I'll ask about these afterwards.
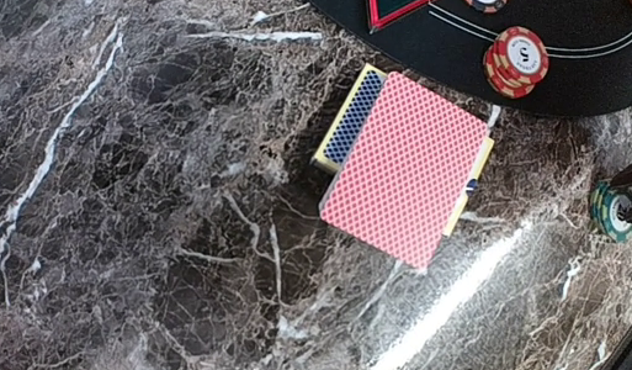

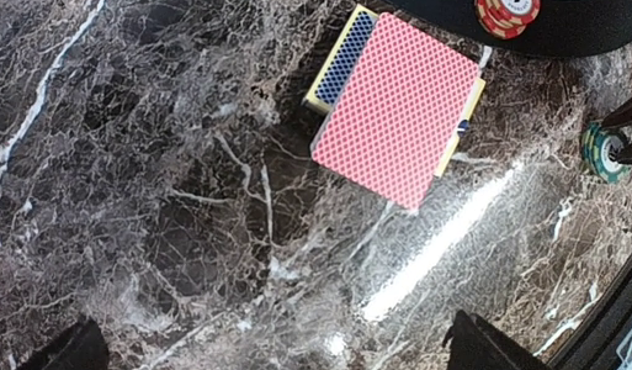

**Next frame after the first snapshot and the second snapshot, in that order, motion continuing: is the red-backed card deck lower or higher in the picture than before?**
Higher

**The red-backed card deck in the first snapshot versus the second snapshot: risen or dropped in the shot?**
Dropped

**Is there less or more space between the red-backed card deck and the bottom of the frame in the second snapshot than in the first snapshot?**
More

